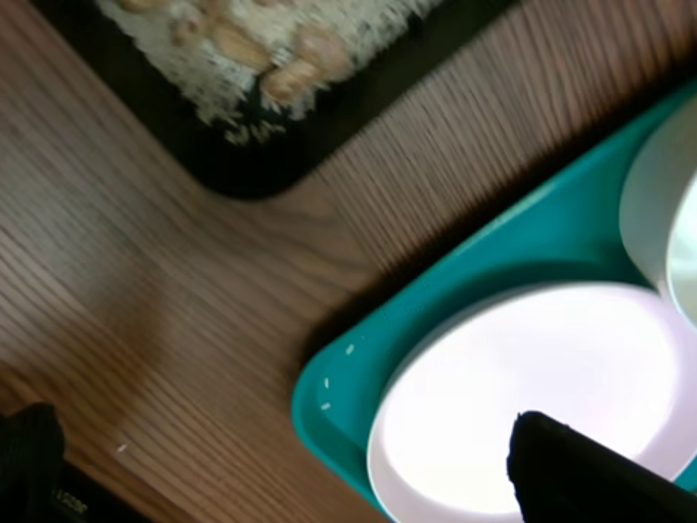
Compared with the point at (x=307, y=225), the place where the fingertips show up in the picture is lower.
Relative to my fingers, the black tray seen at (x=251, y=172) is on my left.
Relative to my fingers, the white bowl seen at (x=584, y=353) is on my right.
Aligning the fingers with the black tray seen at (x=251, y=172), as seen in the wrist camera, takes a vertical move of 2 cm up.
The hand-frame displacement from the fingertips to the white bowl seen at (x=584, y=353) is 16 cm right, 8 cm down and 13 cm forward.
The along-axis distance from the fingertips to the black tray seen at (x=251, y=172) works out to 12 cm.
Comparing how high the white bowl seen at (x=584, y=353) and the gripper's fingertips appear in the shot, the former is higher.
